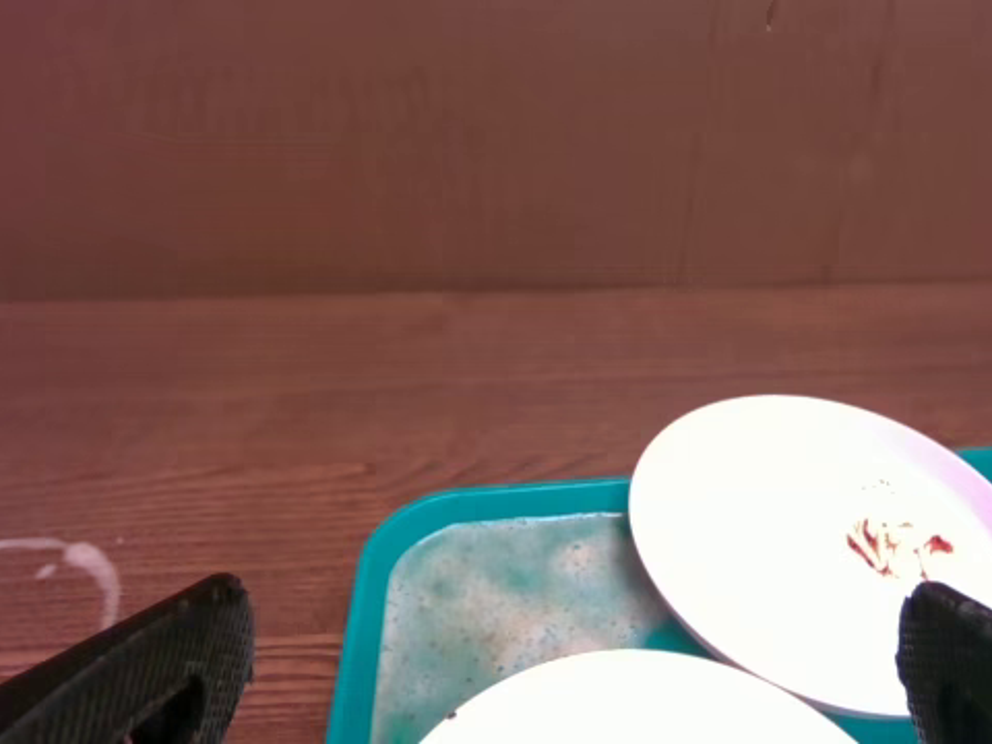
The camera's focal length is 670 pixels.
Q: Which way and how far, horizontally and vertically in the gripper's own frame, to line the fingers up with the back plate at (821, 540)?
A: right 0.122 m, down 0.149 m
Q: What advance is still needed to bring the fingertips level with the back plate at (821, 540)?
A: 0.193 m
